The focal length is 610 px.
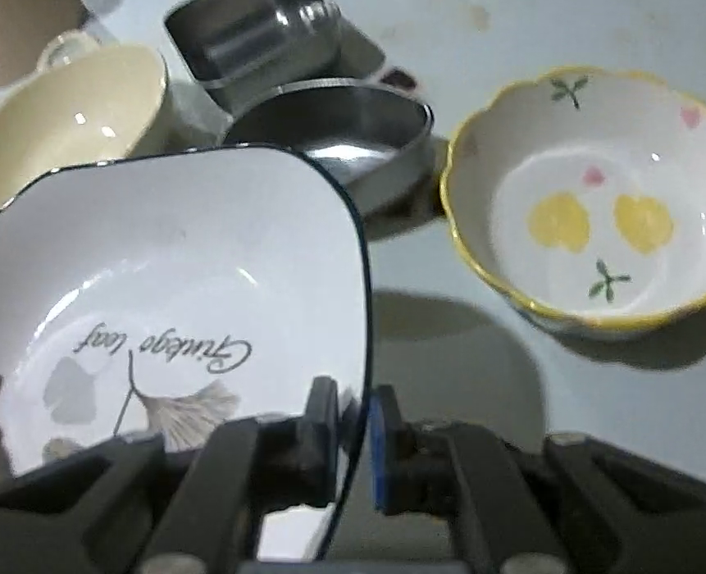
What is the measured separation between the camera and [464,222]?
27.0 cm

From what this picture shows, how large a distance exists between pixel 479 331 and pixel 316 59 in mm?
209

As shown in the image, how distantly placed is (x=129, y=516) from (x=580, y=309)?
22.9 centimetres

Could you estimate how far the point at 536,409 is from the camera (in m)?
0.25

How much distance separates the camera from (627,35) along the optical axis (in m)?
0.36

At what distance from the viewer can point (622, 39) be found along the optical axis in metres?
0.35

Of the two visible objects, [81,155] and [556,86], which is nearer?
[556,86]

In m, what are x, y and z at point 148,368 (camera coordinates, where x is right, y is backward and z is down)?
(-0.071, -0.201, 0.029)

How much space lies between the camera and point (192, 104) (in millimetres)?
426

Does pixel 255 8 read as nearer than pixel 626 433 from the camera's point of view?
No

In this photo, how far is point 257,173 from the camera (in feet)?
0.64

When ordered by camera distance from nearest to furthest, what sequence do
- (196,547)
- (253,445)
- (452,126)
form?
(196,547) → (253,445) → (452,126)

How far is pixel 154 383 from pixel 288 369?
0.161 ft

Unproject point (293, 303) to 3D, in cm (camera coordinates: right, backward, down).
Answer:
(-1.9, -19.2, 0.5)

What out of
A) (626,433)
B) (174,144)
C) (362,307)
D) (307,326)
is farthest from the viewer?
(174,144)

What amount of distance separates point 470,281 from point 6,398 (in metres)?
0.21

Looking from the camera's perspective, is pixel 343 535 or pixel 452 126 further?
pixel 452 126

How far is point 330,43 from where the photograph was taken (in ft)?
1.21

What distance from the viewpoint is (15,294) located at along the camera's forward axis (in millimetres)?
216

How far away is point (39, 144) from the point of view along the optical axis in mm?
421

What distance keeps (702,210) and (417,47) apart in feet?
0.74

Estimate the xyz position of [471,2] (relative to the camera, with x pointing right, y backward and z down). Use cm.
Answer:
(8.8, -41.1, -21.0)

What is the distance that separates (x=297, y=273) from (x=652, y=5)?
352mm
